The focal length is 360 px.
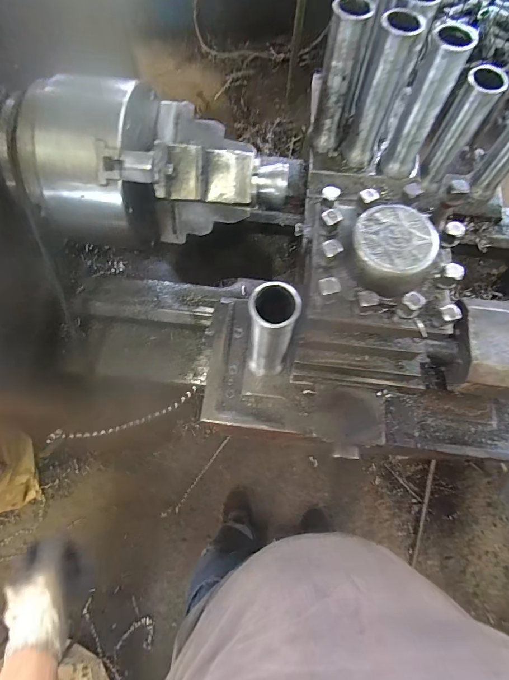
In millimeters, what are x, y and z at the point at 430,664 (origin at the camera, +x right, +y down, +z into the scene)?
(113, 208, 228)

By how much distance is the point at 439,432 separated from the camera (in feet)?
1.663

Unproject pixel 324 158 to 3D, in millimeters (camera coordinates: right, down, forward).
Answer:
(117, -305, 599)

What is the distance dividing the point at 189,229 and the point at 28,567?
473mm

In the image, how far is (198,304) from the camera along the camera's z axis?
0.597 metres

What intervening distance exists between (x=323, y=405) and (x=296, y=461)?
88.0cm

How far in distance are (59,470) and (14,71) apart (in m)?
1.198

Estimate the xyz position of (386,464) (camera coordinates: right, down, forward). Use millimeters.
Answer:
(483, 457, 1305)

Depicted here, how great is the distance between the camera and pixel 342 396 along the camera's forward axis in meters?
0.500

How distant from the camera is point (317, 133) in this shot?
585 millimetres

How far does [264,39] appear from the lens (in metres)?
1.978

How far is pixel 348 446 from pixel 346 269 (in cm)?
24.6

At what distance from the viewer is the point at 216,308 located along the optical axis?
57.2 centimetres

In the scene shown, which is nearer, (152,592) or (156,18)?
(152,592)

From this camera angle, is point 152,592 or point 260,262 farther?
point 152,592

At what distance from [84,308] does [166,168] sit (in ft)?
0.976

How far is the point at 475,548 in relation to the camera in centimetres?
122.0

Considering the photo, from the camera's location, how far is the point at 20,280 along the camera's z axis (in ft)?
1.761

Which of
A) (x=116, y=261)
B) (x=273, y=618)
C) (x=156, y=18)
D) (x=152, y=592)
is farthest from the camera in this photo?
(x=156, y=18)

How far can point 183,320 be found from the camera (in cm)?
58.4

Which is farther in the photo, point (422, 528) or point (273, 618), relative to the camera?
point (422, 528)

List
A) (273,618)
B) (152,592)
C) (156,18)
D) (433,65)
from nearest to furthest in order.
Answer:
(273,618), (433,65), (152,592), (156,18)

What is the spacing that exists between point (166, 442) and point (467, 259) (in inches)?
43.84
